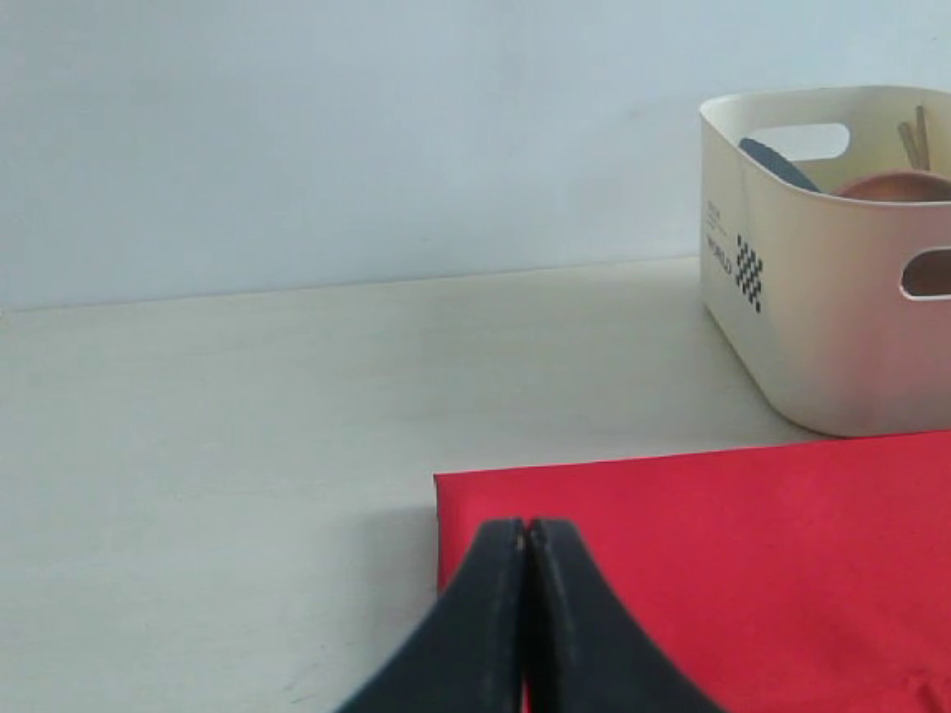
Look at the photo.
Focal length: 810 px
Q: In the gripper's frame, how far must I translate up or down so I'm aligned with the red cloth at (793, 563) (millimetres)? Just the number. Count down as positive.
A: 141
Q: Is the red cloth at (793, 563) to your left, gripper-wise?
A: No.
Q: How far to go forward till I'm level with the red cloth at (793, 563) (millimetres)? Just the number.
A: 210
